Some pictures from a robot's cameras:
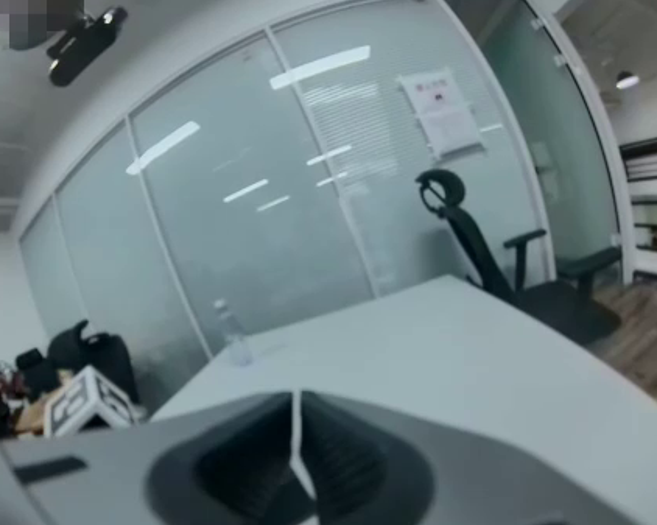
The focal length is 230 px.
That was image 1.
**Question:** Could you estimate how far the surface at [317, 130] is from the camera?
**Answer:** 114.5 centimetres

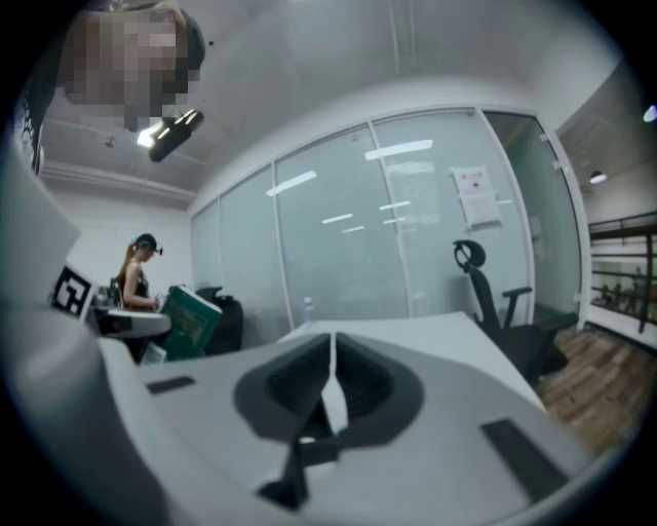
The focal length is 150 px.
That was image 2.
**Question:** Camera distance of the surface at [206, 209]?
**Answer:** 210.0 centimetres

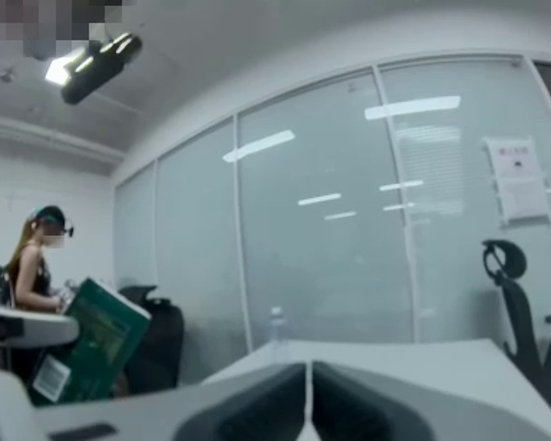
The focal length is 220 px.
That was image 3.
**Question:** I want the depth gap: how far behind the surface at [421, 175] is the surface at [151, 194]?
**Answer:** 124.3 centimetres

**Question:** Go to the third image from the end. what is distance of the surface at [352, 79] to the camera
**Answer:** 110.9 centimetres

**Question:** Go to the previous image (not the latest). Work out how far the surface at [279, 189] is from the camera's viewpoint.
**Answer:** 150.9 centimetres

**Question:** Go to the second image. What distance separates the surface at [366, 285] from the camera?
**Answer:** 119.3 centimetres

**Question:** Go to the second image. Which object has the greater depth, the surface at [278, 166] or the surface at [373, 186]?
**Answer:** the surface at [278, 166]

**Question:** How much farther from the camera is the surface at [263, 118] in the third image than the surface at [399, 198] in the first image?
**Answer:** 46.1 centimetres

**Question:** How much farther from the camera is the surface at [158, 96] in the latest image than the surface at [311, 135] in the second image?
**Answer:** 124.7 centimetres

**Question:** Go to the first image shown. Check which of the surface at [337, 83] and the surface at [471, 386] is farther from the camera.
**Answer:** the surface at [337, 83]

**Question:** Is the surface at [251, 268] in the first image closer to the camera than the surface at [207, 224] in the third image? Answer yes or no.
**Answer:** yes

